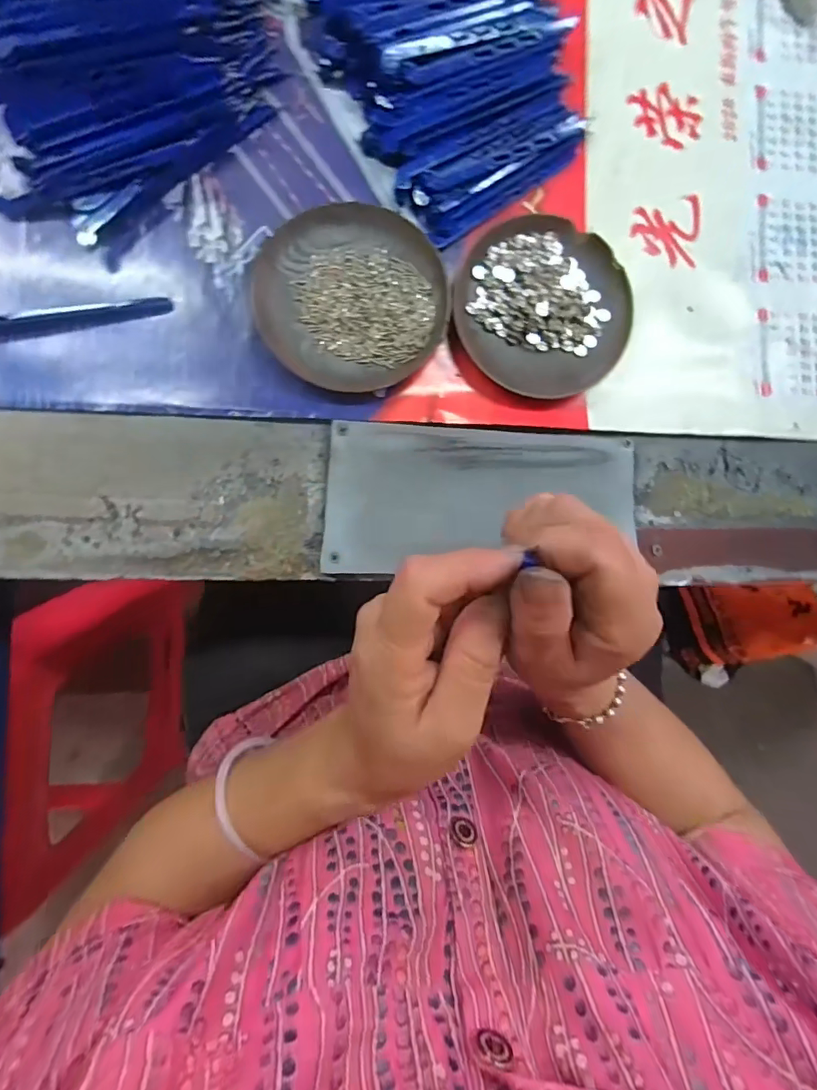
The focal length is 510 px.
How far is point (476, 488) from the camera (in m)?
0.318
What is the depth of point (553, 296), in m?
0.320
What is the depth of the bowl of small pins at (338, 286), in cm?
31.7
